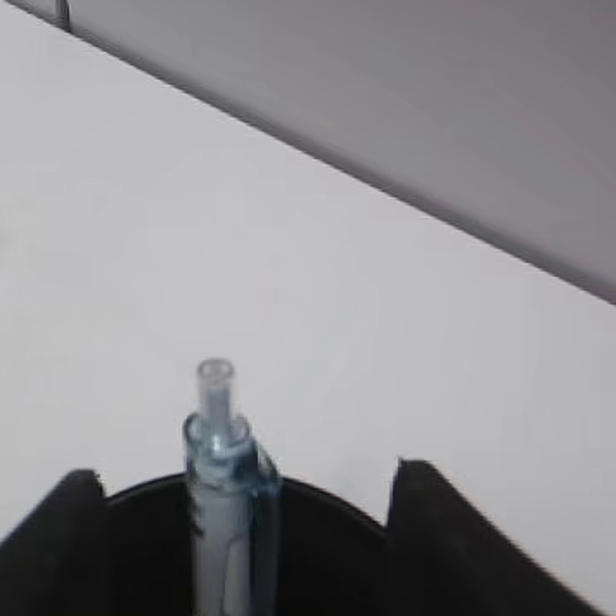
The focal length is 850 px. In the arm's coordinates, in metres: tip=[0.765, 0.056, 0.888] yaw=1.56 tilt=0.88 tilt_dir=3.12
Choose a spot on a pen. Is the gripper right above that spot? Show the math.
Pen: pixel (225, 615)
Going straight down, the gripper lands at: (251, 560)
Gap right in the image ~ -0.004 m
Gap up in the image ~ -0.007 m
Image right, in the arm's axes = (cos(yaw), sin(yaw)) = (cos(1.56), sin(1.56)) = (0.011, 1.000)
Image up, in the arm's axes = (-sin(yaw), cos(yaw)) = (-1.000, 0.011)
Move = gap right * image right + gap up * image up = -0.004 * (0.011, 1.000) + (-0.007) * (-1.000, 0.011) = (0.007, -0.004) m
Goal = tip + move = (0.765, 0.056) + (0.007, -0.004) = (0.772, 0.052) m
Distance to move = sqrt(0.007**2 + (-0.004)**2) = 0.008 m
Lined up (within 0.02 m)? 0.008 < 0.02, so yes
